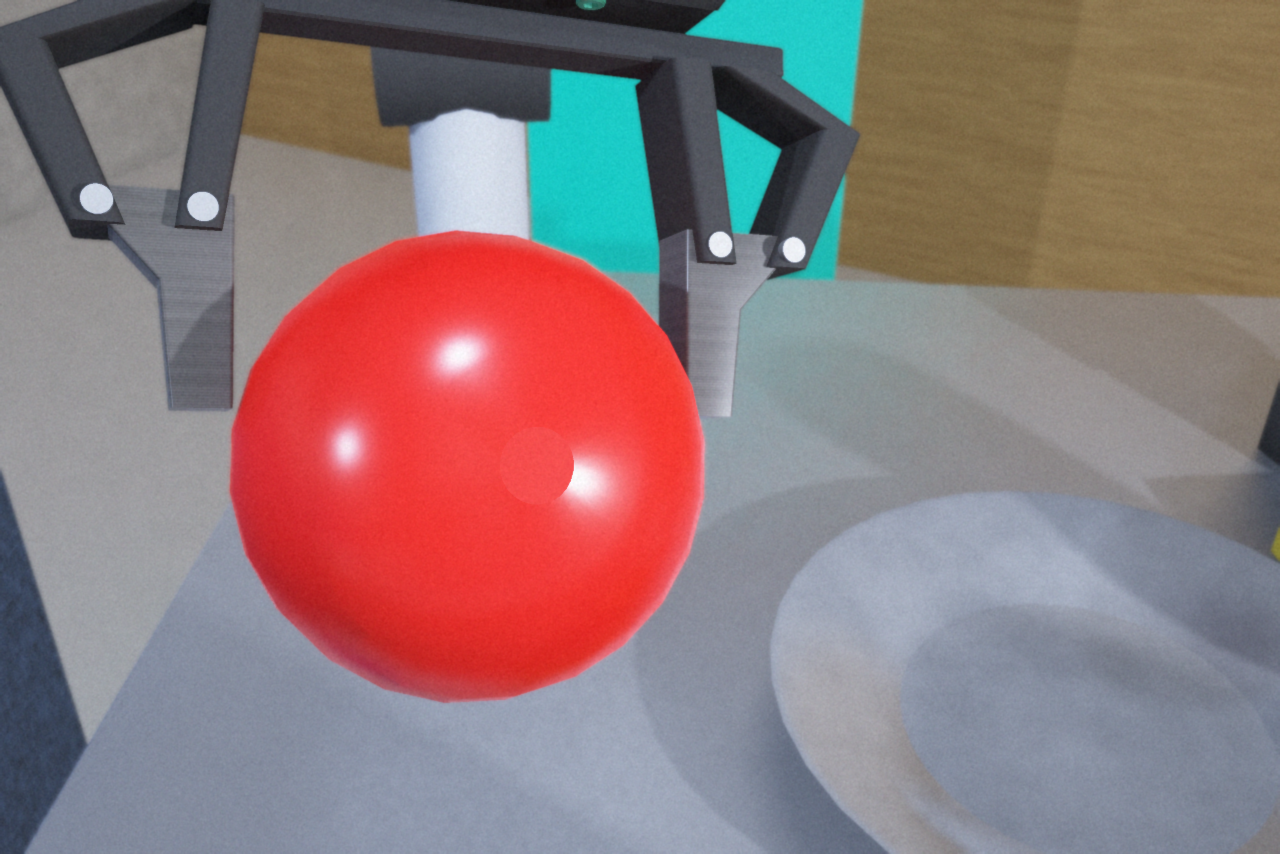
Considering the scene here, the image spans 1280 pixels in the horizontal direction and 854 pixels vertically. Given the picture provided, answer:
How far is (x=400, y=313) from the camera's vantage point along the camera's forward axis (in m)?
0.183

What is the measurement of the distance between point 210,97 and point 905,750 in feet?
1.015

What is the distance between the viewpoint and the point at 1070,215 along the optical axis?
8.662 feet

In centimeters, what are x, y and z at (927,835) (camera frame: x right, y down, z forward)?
(8.5, 12.0, 37.2)

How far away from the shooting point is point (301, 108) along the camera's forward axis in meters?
3.505

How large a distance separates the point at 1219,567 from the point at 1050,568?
0.061 metres

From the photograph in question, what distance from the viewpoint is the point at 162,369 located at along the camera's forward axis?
8.211 ft

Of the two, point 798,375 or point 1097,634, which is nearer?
point 1097,634

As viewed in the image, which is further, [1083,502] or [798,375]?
[798,375]

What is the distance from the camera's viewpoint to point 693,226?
22.8cm

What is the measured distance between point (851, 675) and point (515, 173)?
27.6 cm

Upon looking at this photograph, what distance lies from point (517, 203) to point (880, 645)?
0.867ft

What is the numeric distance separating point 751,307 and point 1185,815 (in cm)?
37.1

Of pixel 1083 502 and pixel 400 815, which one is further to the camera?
pixel 1083 502

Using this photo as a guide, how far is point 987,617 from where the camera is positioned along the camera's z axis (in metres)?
0.471

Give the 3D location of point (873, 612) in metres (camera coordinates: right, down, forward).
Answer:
(0.085, 0.068, 0.462)

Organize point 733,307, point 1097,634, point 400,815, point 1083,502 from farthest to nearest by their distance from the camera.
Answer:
point 1083,502
point 1097,634
point 400,815
point 733,307

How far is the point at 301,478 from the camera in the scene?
0.592 ft

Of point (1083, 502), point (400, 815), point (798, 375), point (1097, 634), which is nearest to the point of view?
point (400, 815)

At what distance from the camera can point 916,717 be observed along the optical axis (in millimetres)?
428

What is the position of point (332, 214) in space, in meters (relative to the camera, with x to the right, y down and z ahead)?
(-0.773, -0.534, 3.171)

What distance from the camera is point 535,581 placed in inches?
7.17
